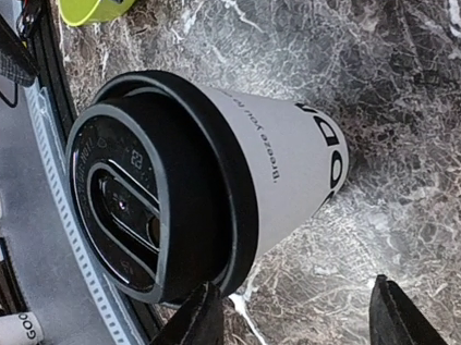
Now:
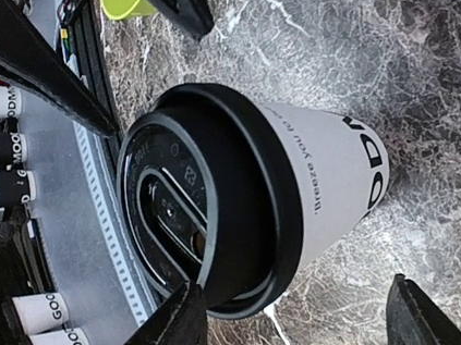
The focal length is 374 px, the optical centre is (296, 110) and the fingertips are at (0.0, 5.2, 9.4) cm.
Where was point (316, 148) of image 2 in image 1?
[268, 122]
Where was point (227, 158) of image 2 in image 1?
[173, 137]
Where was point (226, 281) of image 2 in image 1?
[185, 268]
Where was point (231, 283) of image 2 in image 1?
[191, 270]
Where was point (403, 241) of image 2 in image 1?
[367, 225]
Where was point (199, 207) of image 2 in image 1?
[150, 189]
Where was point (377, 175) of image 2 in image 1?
[335, 154]
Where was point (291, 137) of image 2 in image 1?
[242, 112]
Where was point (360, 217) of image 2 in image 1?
[321, 201]
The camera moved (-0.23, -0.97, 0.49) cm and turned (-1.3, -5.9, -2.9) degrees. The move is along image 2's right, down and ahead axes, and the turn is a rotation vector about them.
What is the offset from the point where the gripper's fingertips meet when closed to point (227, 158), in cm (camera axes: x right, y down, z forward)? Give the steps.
In image 1: (173, 137)
Lens distortion: small
Corrected for the turn = (173, 137) rotated by (1.3, 5.9, 2.9) degrees = (214, 123)
Disparity in y = 123 - 158 = -35 px
Pixels from centre = 123 - 110 = 13 px
Depth = (focal length * move down - pixels from centre * move ahead) / disparity = (374 * (-0.97) - 13 * 0.49) / (-35) = (-362.78 - 6.37) / (-35) = -369.15 / (-35) = 10.5 cm
Right of the camera = (x - centre x) * depth / focal length = (227 - 296) * 10.5 / 374 = -1.9 cm
Down from the camera = (y - centre y) * depth / focal length = (158 - 110) * 10.5 / 374 = 1.3 cm
From the fingertips = (right, down, depth) - fingertips = (-1.9, 1.3, 10.5) - (0.0, 5.2, 9.4) = (-1.9, -3.9, 1.1) cm
Would closing now pinch that exact spot? no
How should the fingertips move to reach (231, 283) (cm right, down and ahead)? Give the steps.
In image 1: (191, 270)
Lens distortion: too large to triangulate
Estimated depth: about 10.3 cm
Right of the camera: about -1.9 cm
Down from the camera: about 5.2 cm
From the fingertips = (right, down, depth) - fingertips = (-1.9, 5.2, 10.3) - (0.0, 5.2, 9.4) = (-1.9, 0.0, 0.9) cm
Would closing now pinch that exact spot? maybe
